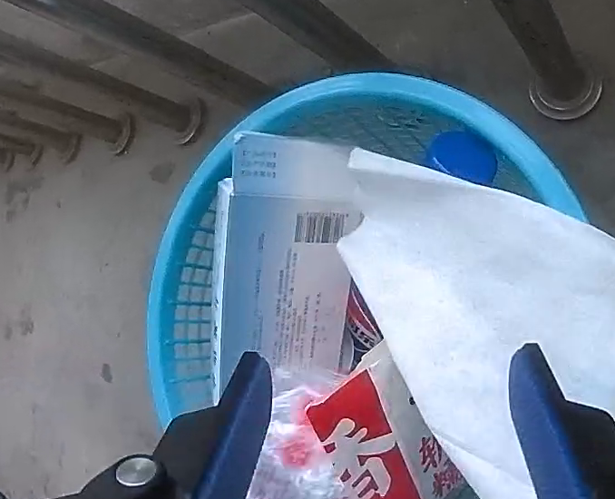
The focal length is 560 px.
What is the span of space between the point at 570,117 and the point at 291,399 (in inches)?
11.59

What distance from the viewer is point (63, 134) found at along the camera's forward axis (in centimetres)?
82.5

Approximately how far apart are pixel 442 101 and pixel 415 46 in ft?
0.985

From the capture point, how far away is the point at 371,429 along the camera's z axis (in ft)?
0.722

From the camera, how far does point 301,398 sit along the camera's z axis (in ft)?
0.933

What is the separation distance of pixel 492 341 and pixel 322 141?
13.2 centimetres

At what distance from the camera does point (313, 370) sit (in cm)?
29.0

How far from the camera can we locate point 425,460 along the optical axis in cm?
24.1

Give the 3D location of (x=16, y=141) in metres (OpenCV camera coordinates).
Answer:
(-0.533, -0.185, 0.903)

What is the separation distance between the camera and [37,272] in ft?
2.866

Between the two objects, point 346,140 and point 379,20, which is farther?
point 379,20

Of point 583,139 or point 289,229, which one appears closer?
point 289,229

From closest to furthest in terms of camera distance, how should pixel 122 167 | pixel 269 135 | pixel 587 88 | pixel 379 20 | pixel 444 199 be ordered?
pixel 444 199
pixel 269 135
pixel 587 88
pixel 379 20
pixel 122 167

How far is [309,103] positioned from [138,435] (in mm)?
549

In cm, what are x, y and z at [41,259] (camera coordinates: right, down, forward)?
(-45.2, 1.9, 86.9)

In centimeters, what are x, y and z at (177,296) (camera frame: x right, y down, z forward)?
(-7.8, 2.8, 32.8)

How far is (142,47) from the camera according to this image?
42.1cm

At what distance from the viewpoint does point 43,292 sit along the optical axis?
0.849 metres

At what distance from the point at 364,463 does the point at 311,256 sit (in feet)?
0.340

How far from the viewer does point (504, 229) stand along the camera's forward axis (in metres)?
0.182

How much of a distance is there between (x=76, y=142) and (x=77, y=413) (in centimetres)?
41.5

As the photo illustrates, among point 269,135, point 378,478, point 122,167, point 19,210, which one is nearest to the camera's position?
point 378,478
